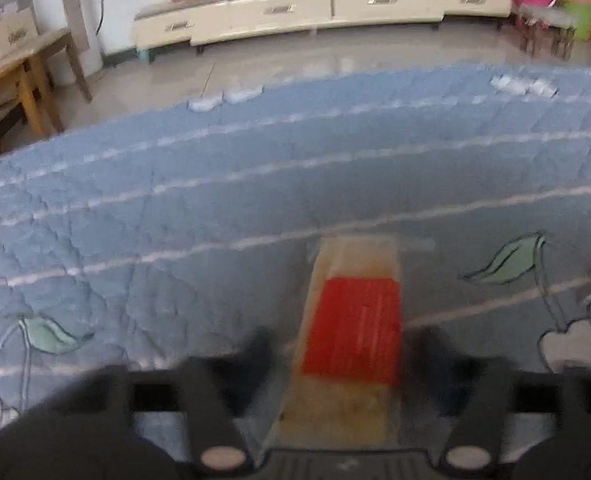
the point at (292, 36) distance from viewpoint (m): 2.20
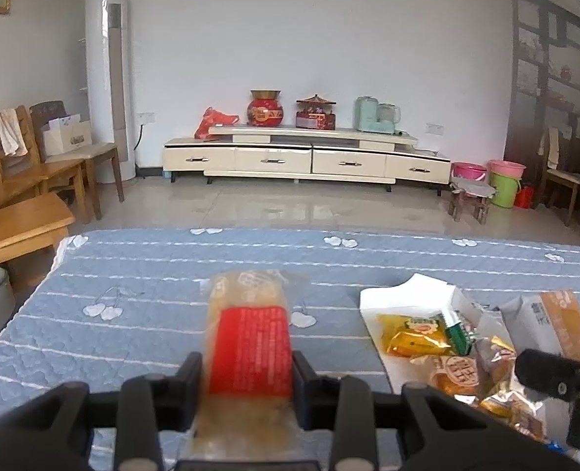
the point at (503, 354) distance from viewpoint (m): 0.32
